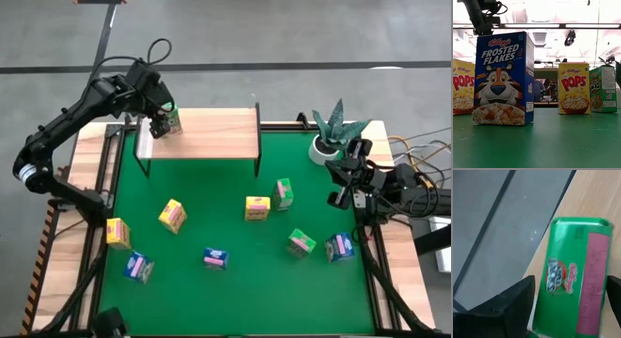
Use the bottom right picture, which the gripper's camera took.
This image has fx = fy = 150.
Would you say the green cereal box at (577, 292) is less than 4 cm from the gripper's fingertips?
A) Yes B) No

A) Yes

